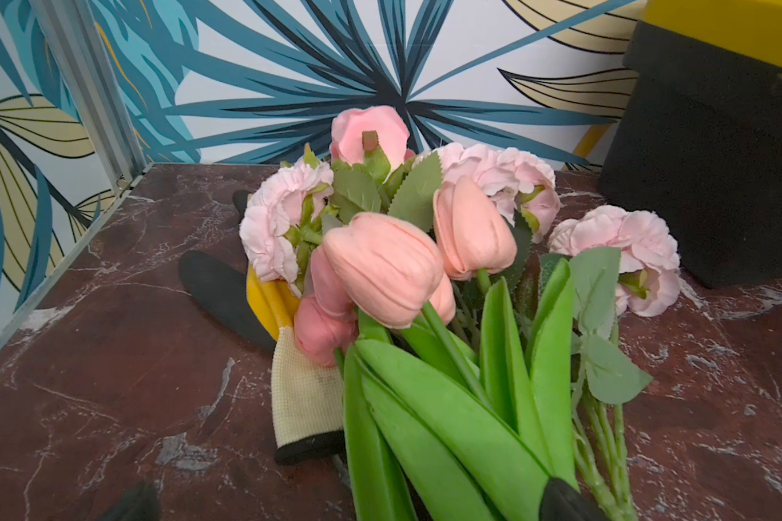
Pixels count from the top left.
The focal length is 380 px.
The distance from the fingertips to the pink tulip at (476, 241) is 11 cm.
